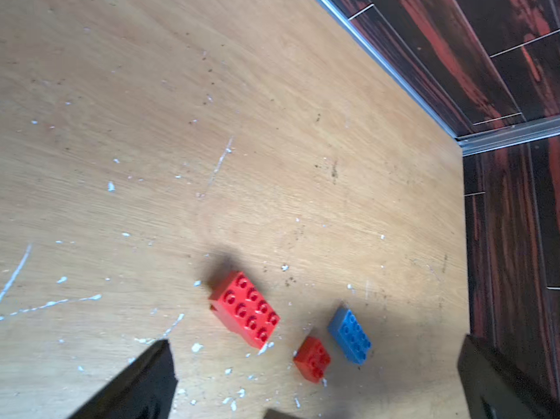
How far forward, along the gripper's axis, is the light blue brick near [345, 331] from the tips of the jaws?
The forward offset of the light blue brick near [345, 331] from the gripper's fingertips along the gripper's pointing direction is 198 mm.

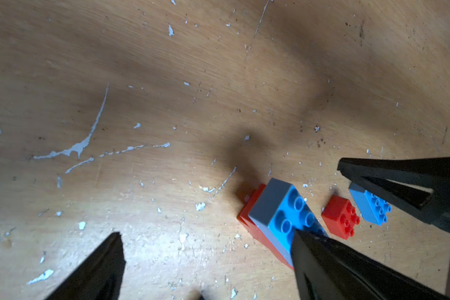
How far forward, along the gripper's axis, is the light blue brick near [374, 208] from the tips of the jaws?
The forward offset of the light blue brick near [374, 208] from the gripper's fingertips along the gripper's pointing direction is 138 mm.

